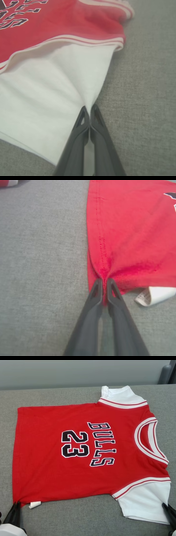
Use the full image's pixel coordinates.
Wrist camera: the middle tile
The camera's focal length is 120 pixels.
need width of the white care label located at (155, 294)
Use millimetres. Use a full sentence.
The real width of the white care label located at (155, 294) is roughly 15 mm.

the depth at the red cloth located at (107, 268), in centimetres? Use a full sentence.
From the lens, the red cloth located at (107, 268) is about 10.9 cm away.

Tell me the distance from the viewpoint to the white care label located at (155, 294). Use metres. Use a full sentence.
The camera is separated from the white care label located at (155, 294) by 0.101 m.

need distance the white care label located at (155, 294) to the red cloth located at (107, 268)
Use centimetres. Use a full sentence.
The white care label located at (155, 294) and the red cloth located at (107, 268) are 4.7 cm apart.

